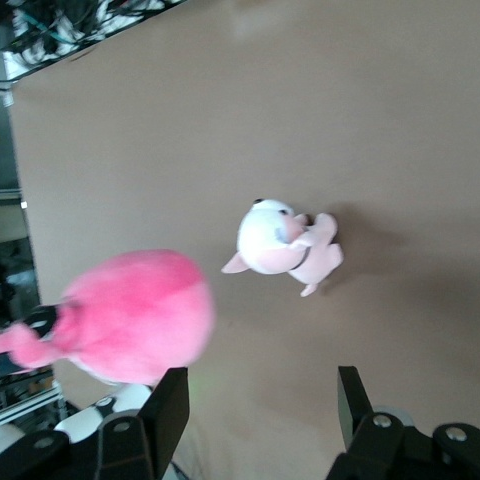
Q1. To grab the pink toy near (134, 314), do I steer left or right?
A1. Left

Q2. How much reach is still needed along the approach axis to get level with the pink toy near (134, 314)? Round it.
A2. 0.27 m

